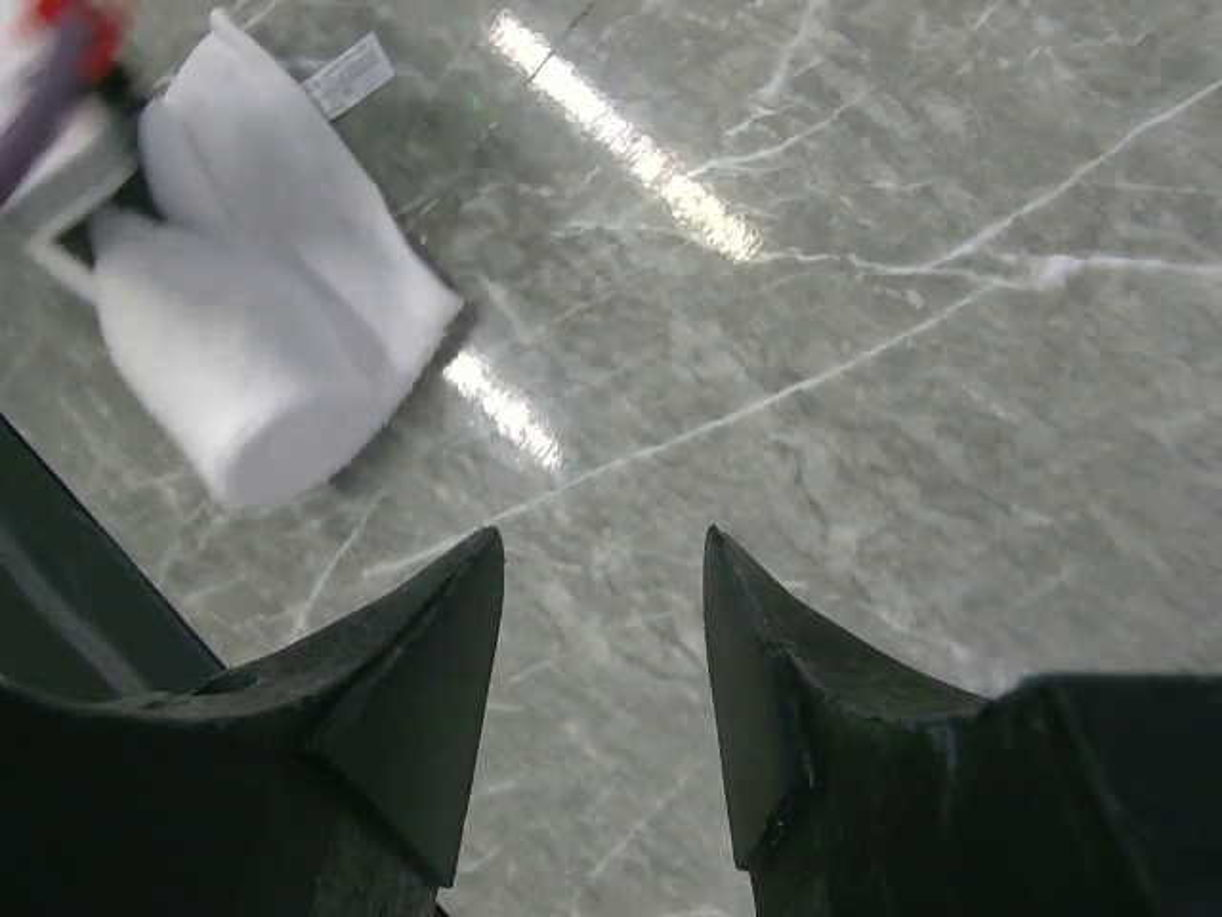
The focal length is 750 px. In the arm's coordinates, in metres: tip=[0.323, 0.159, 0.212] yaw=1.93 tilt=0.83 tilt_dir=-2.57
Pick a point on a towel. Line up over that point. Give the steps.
Towel: pixel (268, 335)
Where the gripper would land: (719, 464)
Offset right in the picture ≈ -0.192 m
Offset up in the picture ≈ 0.057 m
Picture right, in the arm's axes = (cos(yaw), sin(yaw)) = (cos(1.93), sin(1.93)) = (-0.352, 0.936)
Picture up, in the arm's axes = (-sin(yaw), cos(yaw)) = (-0.936, -0.352)
Move = offset right × picture right + offset up × picture up = -0.192 × (-0.352, 0.936) + 0.057 × (-0.936, -0.352) = (0.014, -0.200) m
Goal = tip + move = (0.323, 0.159) + (0.014, -0.200) = (0.337, -0.041) m
Length of the move = √(0.014² + (-0.200)²) = 0.200 m
Already lined up (within 0.02 m)? 0.200 ≥ 0.02, so no
